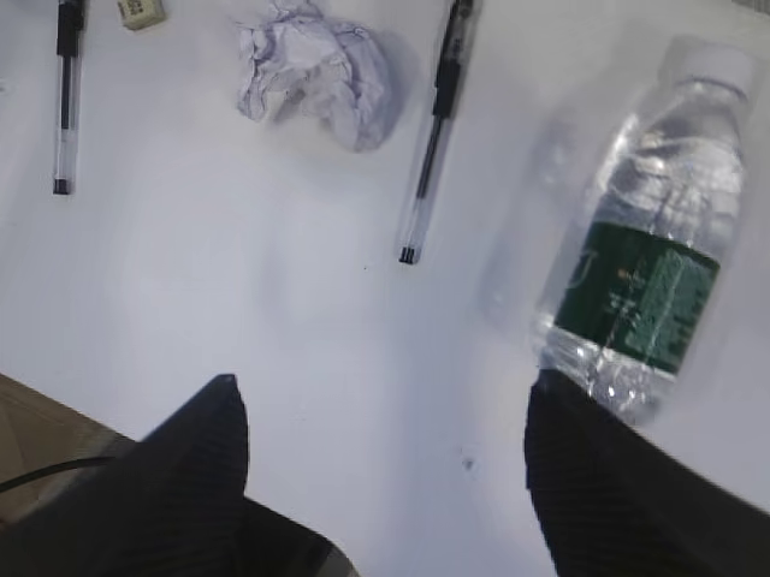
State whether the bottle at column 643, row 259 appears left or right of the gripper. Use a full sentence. Horizontally, the bottle at column 643, row 259 is offset from the gripper to the right.
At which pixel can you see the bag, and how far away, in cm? No bag in view, so I can't say.
